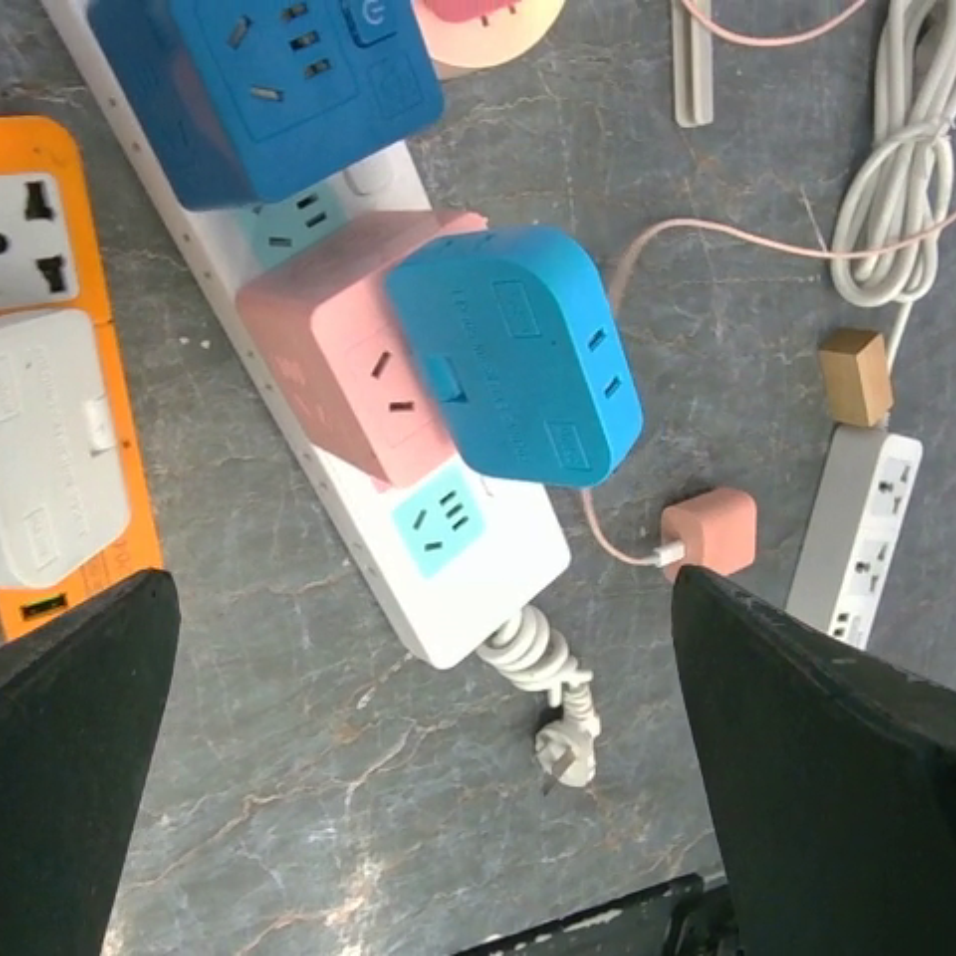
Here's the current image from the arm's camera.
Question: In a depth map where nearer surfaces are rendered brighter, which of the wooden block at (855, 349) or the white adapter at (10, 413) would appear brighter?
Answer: The white adapter.

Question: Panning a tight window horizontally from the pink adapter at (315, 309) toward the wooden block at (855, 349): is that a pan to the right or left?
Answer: Right.

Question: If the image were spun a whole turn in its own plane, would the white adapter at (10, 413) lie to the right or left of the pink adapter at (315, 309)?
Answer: Left.

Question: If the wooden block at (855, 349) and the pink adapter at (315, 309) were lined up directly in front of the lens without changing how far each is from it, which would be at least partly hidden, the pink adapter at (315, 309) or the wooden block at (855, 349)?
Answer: The wooden block.

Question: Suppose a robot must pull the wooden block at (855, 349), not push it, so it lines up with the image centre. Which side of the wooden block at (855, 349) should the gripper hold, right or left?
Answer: Left.

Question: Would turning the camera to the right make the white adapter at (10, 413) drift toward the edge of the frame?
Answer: Yes.

